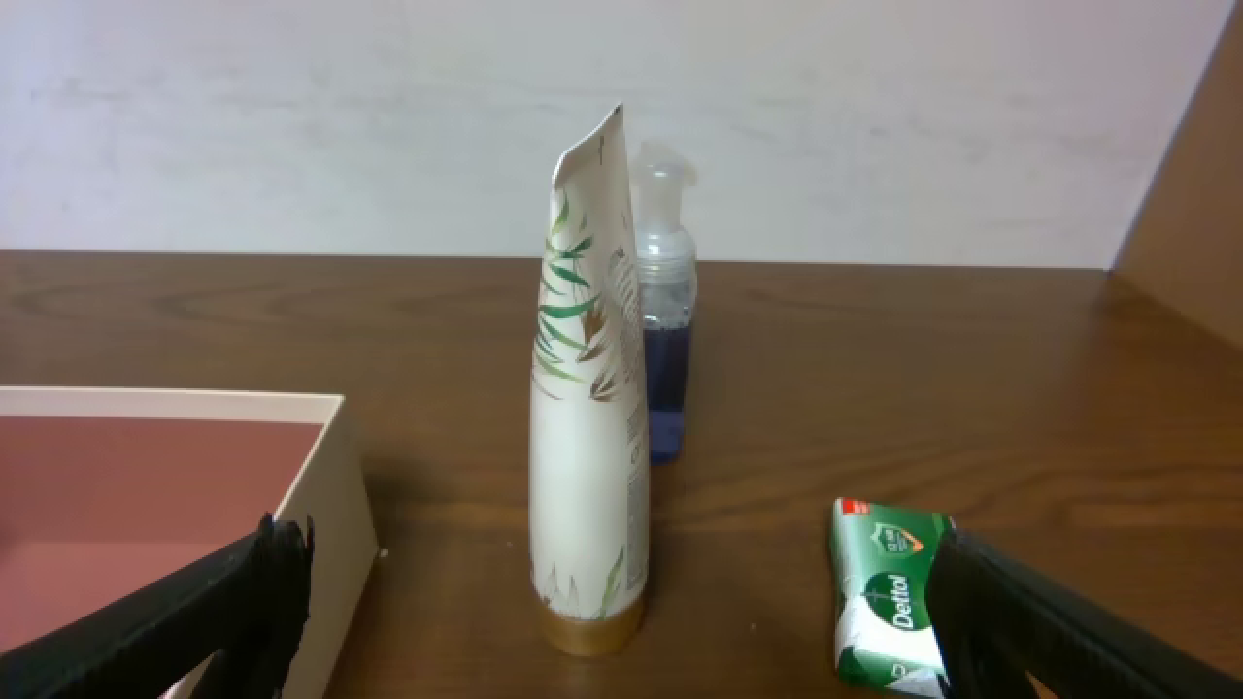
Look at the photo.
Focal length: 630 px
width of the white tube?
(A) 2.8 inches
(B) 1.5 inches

(B) 1.5 inches

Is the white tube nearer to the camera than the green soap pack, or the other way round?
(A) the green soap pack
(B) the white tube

(B) the white tube

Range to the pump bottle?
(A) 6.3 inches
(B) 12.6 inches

(B) 12.6 inches

